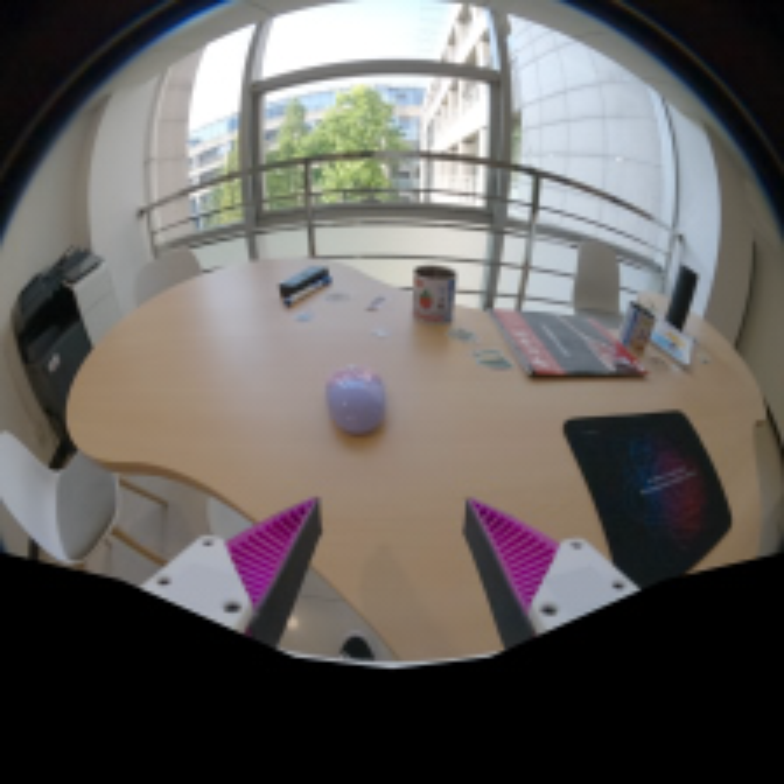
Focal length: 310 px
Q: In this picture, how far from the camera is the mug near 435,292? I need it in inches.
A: 18.5 inches
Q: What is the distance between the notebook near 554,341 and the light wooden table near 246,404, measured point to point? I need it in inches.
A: 19.1 inches
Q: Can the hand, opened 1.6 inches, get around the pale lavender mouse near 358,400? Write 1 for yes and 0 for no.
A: 0
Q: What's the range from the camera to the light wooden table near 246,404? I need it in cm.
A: 35.2 centimetres
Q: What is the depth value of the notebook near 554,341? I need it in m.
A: 0.470 metres
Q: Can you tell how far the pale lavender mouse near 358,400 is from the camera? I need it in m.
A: 0.312 metres
